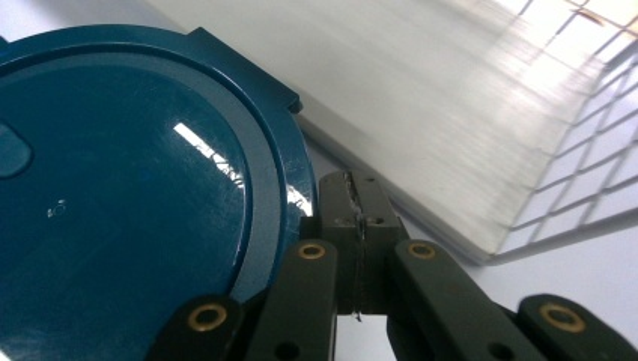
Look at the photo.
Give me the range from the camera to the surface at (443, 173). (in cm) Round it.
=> 16
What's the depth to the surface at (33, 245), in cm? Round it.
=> 9
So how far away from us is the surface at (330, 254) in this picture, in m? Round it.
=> 0.07
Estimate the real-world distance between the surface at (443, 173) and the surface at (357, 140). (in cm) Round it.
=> 5
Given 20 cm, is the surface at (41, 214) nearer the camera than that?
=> yes
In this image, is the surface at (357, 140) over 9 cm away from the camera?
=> yes
